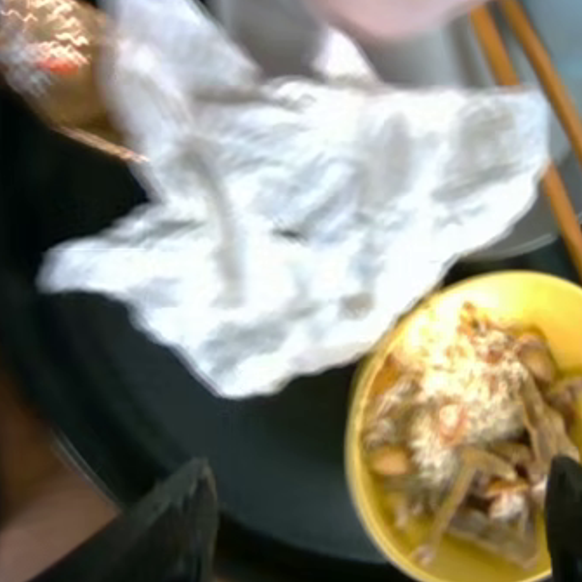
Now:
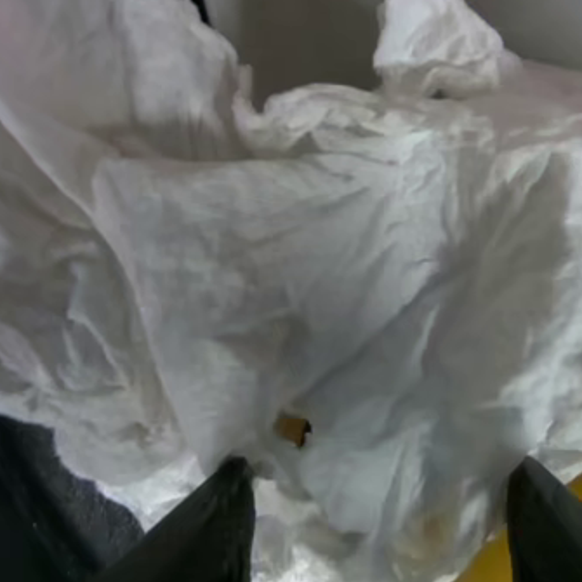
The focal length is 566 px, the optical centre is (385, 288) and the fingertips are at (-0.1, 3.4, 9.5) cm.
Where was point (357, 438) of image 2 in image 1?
[322, 237]
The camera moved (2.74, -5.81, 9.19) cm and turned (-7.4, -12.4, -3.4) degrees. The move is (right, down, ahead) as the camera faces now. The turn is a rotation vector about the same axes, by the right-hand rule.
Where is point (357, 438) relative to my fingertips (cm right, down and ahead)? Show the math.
Match in image 1: (322, 237)
Lens distortion: small
Corrected for the turn = (322, 237) rotated by (7.4, 12.4, 3.4) degrees = (450, 162)
Parallax in y = 162 - 438 = -276 px
Pixels from centre = 162 - 288 = -126 px
Depth = (focal length * move down - pixels from centre * move ahead) / parallax = (566 * (-5.81) - (-126) * 9.19) / (-276) = (-3288.46 - (-1157.94)) / (-276) = -2130.52 / (-276) = 7.7 cm
Right of the camera = (x - centre x) * depth / focal length = (357 - 385) * 7.7 / 566 = -0.4 cm
Down from the camera = (y - centre y) * depth / focal length = (438 - 288) * 7.7 / 566 = 2.0 cm
Offset = (right, down, depth) - fingertips = (-0.4, 2.0, 7.7) - (-0.1, 3.4, 9.5) = (-0.3, -1.4, -1.8) cm
Between the fingers? no
